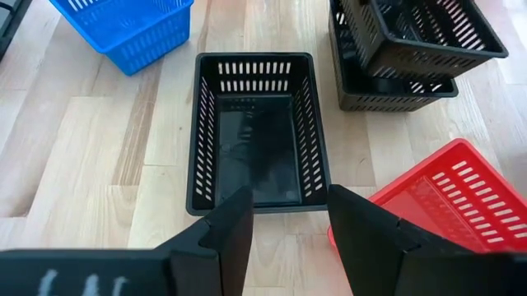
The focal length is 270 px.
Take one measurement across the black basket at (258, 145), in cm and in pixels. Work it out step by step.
Real span ≈ 10.8 cm
Edges: (191, 134), (323, 134)
Apparent span = 323 - 191 = 132 px
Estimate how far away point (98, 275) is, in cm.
3.6
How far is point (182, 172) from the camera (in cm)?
26.0
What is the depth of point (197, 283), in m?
0.045
